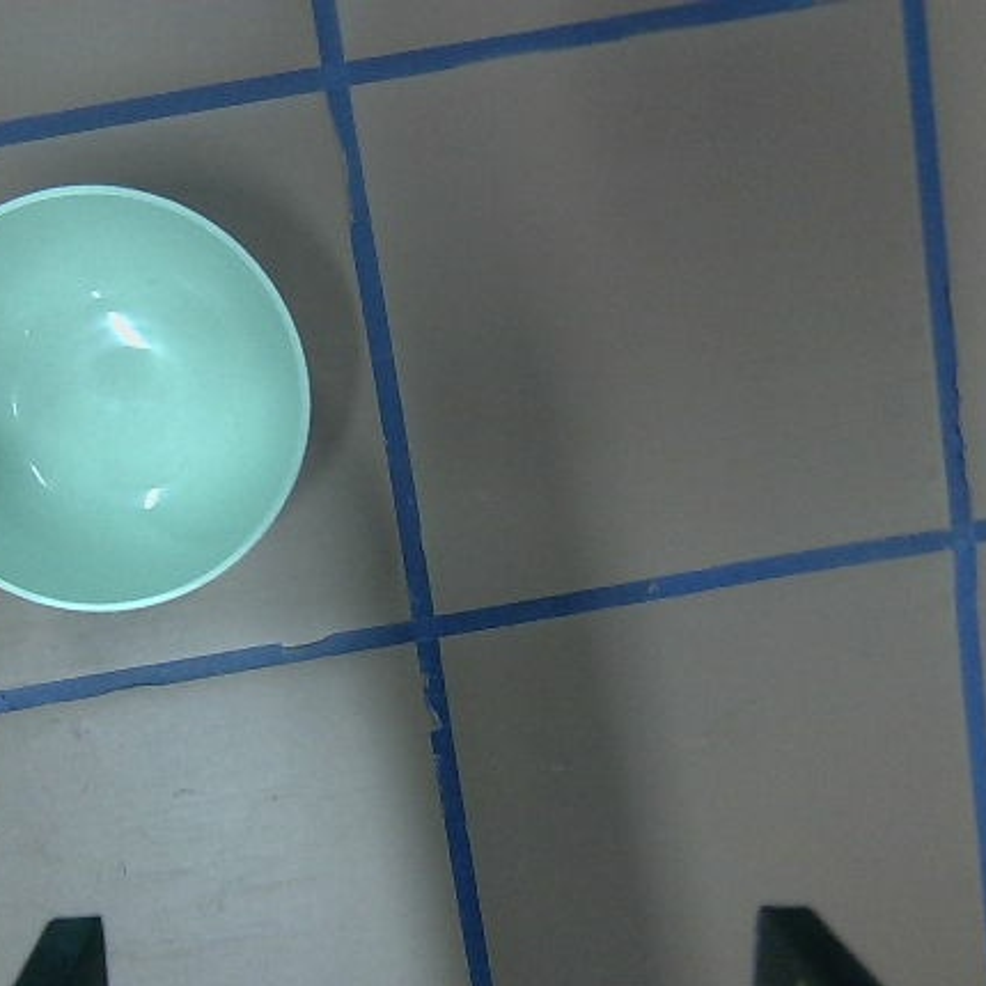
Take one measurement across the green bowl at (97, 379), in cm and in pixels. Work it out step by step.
Real size ≈ 15.7 cm
Edge pixels: (95, 186), (95, 608)
Size in the image = 608 - 186 = 422 px
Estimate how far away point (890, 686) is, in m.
0.483
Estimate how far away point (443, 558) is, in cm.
47.4
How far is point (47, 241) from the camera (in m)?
0.415
